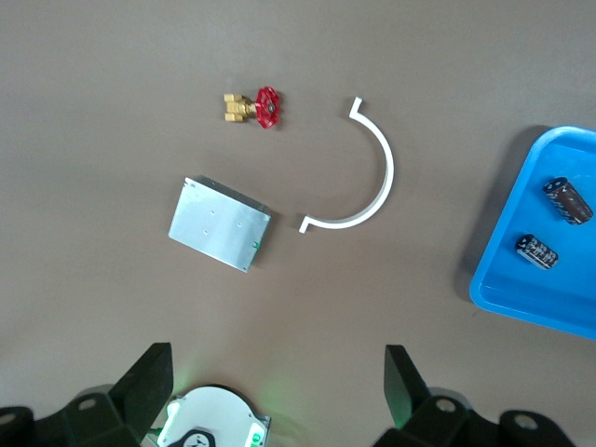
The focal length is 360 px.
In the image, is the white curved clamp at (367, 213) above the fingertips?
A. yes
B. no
A. yes
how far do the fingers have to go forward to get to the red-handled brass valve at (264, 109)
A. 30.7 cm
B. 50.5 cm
A. 30.7 cm
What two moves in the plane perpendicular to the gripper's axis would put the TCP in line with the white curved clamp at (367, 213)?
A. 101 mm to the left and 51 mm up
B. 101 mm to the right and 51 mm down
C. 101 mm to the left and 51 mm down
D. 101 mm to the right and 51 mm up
D. 101 mm to the right and 51 mm up
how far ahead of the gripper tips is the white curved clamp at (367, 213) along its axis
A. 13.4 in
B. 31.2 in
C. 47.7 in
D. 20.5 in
A. 13.4 in
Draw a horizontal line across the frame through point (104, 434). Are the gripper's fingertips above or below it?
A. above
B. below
A. above
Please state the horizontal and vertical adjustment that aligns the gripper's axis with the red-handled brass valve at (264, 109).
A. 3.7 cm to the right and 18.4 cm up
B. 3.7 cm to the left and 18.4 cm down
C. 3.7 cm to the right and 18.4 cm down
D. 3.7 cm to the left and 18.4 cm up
D. 3.7 cm to the left and 18.4 cm up
